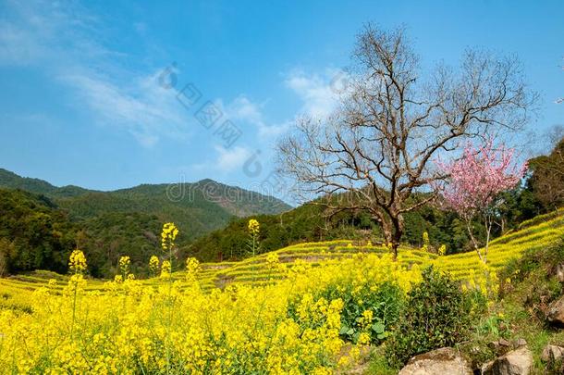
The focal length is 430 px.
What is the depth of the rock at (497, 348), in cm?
600.0
